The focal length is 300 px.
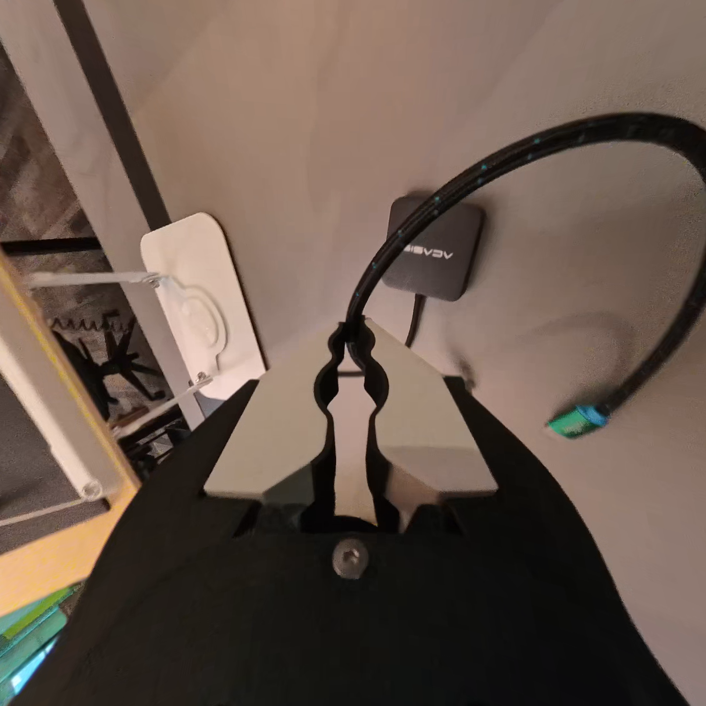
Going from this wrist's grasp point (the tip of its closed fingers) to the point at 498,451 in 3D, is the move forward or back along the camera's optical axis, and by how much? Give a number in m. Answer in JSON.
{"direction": "back", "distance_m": 0.080}

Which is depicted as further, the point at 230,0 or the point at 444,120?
the point at 230,0

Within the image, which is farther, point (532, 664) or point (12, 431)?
point (12, 431)

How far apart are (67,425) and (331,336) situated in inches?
9.19

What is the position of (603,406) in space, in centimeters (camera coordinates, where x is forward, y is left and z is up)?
(18.9, -16.0, -3.4)

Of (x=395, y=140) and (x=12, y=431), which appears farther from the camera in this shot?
(x=12, y=431)

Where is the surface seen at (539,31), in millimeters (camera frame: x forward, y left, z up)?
(146, -92, 159)

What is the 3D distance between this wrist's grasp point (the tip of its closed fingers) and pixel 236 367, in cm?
26.8

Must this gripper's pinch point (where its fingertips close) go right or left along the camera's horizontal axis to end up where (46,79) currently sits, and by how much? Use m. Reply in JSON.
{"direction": "left", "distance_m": 0.358}

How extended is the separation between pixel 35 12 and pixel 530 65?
1.649ft

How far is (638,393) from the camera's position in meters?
0.182

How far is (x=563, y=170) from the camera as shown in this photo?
6.34 inches

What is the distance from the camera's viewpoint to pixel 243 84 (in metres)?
0.232

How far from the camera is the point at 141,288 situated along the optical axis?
1.382ft

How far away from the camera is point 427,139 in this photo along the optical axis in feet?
0.611

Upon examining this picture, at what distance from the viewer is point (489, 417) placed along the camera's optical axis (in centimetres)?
8.1

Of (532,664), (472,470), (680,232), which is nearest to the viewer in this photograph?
(532,664)

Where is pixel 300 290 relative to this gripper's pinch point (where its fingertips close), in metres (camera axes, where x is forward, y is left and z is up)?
(0.130, 0.050, 0.044)

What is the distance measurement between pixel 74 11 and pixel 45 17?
0.061 metres

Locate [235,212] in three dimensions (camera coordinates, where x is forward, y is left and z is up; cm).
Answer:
(28.5, 11.3, 13.5)

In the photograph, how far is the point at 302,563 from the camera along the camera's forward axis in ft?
0.159

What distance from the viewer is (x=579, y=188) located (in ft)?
0.527

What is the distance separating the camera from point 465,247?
18.8cm

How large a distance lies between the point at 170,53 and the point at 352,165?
0.200 meters

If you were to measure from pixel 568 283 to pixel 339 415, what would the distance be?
0.231m

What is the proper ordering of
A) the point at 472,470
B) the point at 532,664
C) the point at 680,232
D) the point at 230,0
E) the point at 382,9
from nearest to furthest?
the point at 532,664 < the point at 472,470 < the point at 680,232 < the point at 382,9 < the point at 230,0

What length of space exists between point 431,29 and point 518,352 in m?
0.199
